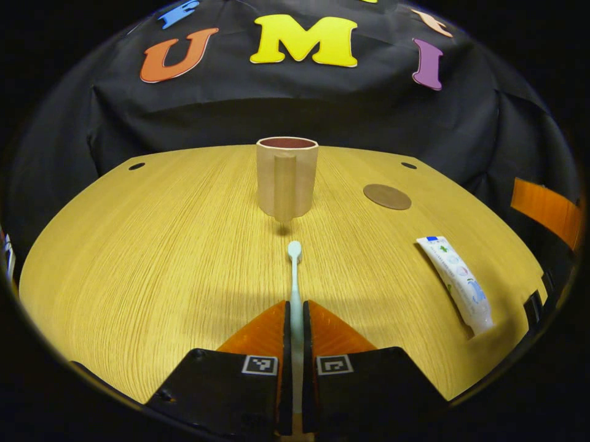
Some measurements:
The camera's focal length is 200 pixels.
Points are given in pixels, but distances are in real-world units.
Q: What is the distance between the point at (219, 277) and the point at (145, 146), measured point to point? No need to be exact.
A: about 0.69 m
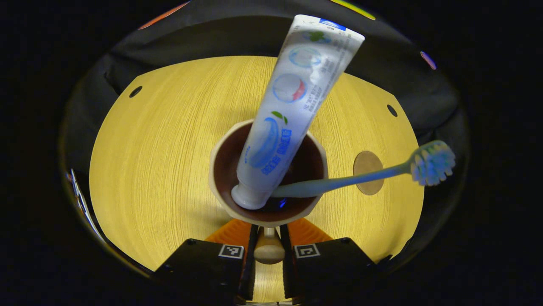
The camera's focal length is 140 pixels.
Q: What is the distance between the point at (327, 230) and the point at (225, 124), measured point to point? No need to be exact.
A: about 0.34 m
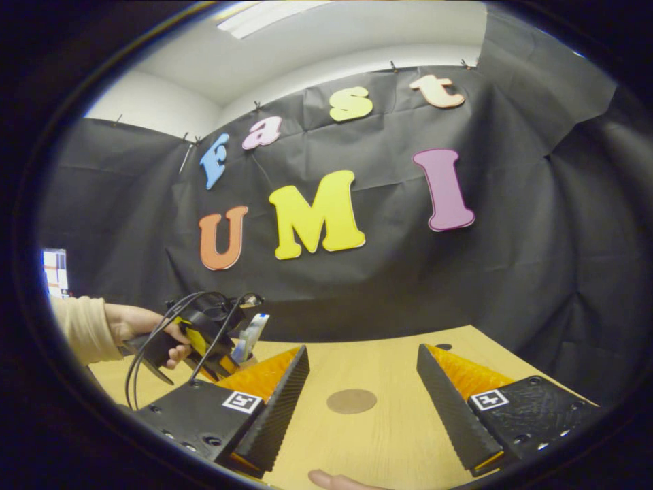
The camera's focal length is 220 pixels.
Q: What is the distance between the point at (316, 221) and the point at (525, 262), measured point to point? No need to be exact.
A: about 0.73 m
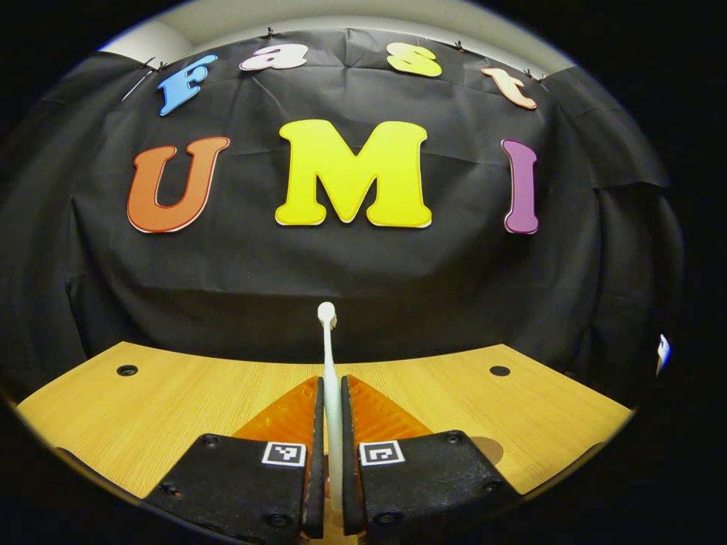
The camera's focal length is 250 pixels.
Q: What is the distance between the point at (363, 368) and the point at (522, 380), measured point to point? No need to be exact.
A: about 0.37 m
